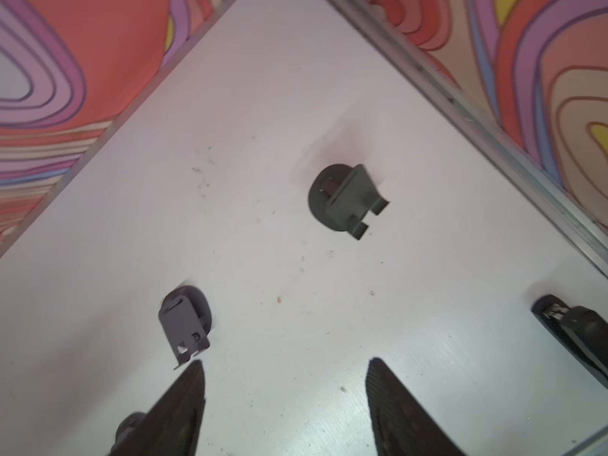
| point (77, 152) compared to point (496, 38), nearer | point (496, 38) |
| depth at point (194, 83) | 16.2 in |
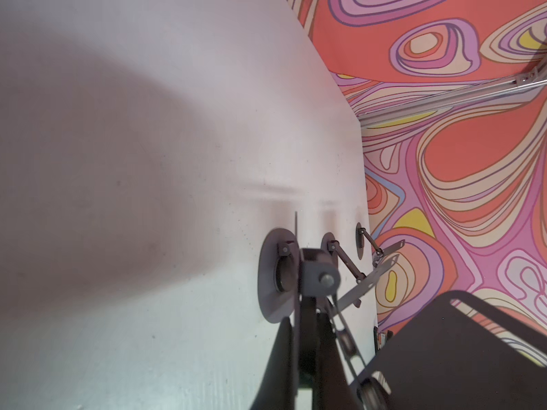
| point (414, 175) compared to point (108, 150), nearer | point (108, 150) |
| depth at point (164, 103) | 5.4 in |
